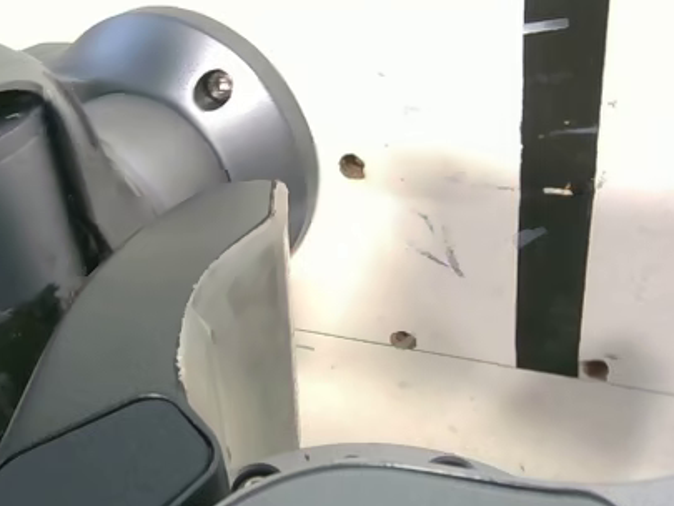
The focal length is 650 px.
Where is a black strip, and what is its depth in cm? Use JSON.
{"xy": [568, 117], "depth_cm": 17.7}
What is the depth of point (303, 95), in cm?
20.8
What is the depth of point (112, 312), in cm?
8.7
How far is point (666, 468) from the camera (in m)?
0.222
